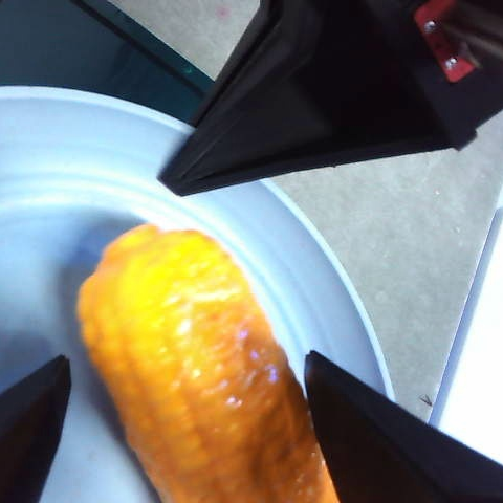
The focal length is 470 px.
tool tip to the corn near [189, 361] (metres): 0.007
